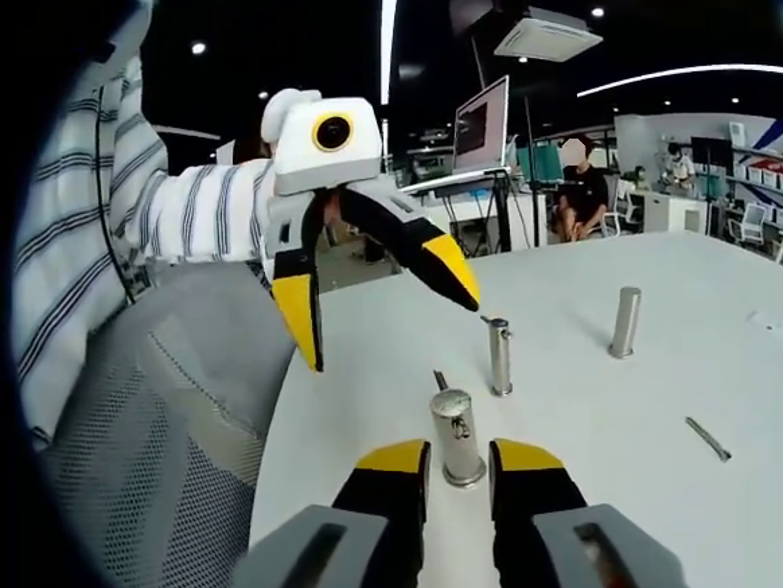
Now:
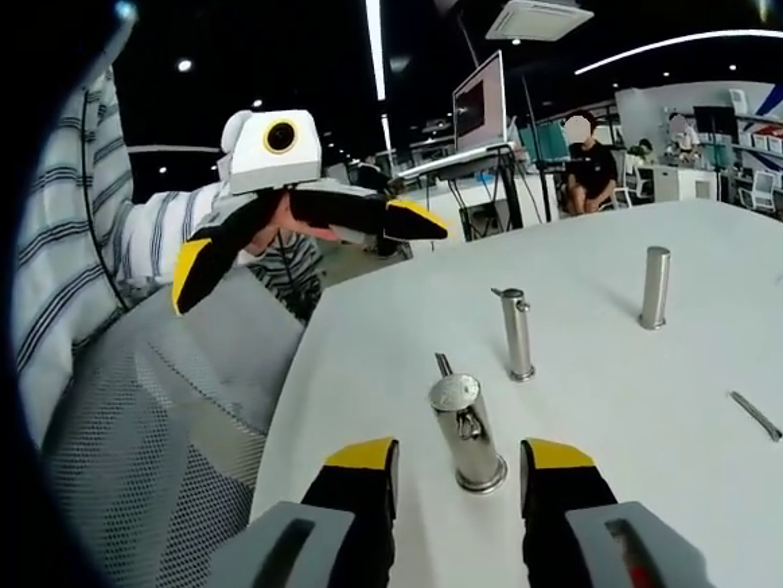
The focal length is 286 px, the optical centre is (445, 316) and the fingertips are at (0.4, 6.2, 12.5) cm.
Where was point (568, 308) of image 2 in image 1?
[546, 335]
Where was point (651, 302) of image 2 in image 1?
[621, 335]
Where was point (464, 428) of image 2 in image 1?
[458, 430]
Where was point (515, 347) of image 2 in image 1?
[498, 368]
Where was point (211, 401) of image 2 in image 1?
[209, 396]
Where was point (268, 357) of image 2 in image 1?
[263, 357]
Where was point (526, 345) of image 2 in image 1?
[507, 367]
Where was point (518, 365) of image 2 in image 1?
[499, 383]
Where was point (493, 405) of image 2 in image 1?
[475, 415]
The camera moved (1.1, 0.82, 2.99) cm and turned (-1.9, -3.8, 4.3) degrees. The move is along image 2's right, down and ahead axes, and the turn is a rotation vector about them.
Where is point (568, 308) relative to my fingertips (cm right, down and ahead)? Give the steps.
Same point in image 1: (546, 335)
Lens distortion: small
Corrected for the turn = (546, 335) rotated by (1.9, 3.8, -4.3) degrees = (569, 317)
Disparity in y = 317 - 308 = 9 px, too small to triangulate
Depth by eye: about 24.7 cm
Right of the camera: about 11.4 cm
Down from the camera: about -0.7 cm
From the fingertips = (right, down, depth) - fingertips = (11.4, -0.7, 24.7) - (0.4, 6.2, 12.5) = (11.0, -6.9, 12.2) cm
Between the fingers? no
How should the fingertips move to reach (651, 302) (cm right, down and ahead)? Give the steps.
Same point in image 1: (621, 335)
Lens distortion: too large to triangulate
Depth by eye: about 18.0 cm
Right of the camera: about 16.1 cm
Down from the camera: about -1.1 cm
From the fingertips = (right, down, depth) - fingertips = (16.1, -1.1, 18.0) - (0.4, 6.2, 12.5) = (15.7, -7.3, 5.5) cm
Between the fingers? no
